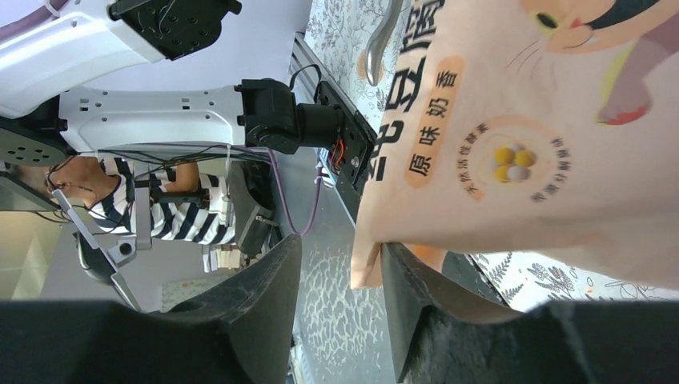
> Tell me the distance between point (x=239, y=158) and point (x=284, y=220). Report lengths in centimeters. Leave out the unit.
19.2
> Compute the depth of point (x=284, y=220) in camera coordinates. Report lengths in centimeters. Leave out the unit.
78.6
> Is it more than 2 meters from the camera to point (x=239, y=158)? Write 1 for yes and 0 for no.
0
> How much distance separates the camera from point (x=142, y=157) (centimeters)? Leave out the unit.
73.3
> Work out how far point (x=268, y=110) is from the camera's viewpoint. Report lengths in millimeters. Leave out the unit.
439
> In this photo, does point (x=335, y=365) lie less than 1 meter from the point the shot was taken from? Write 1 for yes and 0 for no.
1
